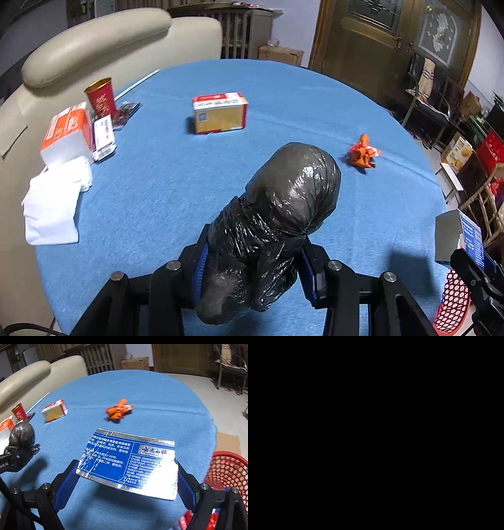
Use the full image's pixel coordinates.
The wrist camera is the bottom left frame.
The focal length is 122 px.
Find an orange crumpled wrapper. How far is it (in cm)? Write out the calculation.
Location: (120, 411)
Endpoints: (108, 418), (127, 404)
Apparent size = sqrt((127 - 108)**2 + (418 - 404)**2) = 24 px
Physical size ~ 6.3 cm
Depth = focal length * physical size / apparent size = 122 * 6.3 / 24 = 32.0 cm
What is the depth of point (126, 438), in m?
0.116
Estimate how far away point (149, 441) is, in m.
0.110
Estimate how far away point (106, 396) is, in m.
0.431
